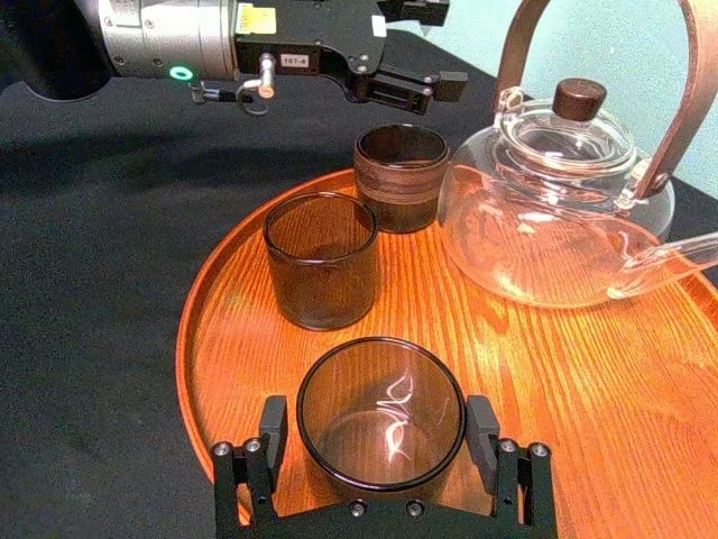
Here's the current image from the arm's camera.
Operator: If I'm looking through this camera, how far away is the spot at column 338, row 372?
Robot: About 7.5 inches from the camera.
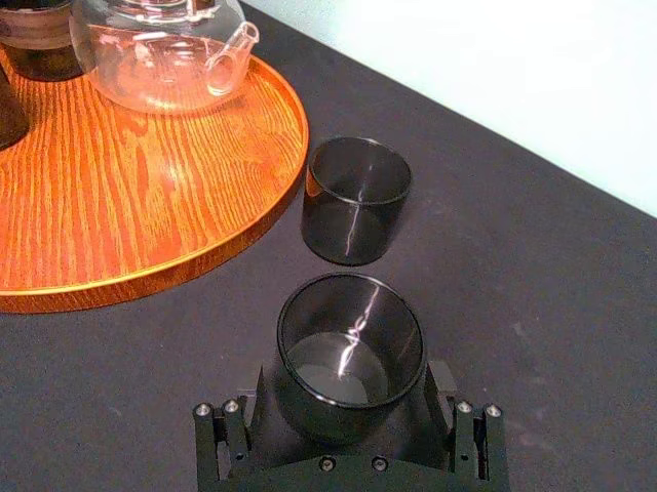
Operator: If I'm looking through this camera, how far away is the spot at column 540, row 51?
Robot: About 13.7 inches from the camera.
